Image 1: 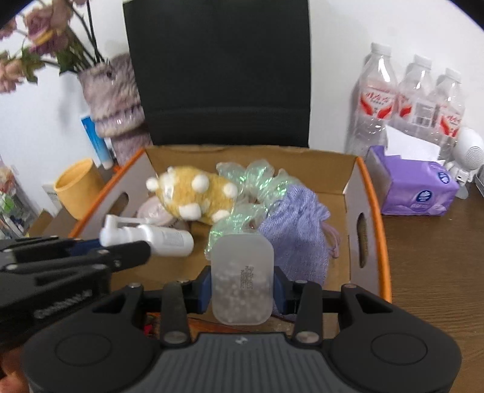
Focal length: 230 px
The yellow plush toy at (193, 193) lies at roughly 8.5 inches from the camera.
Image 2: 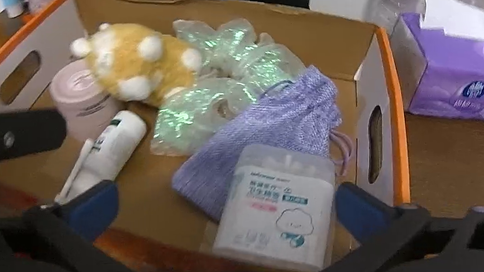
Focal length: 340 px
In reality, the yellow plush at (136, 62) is 2.1 inches wide.
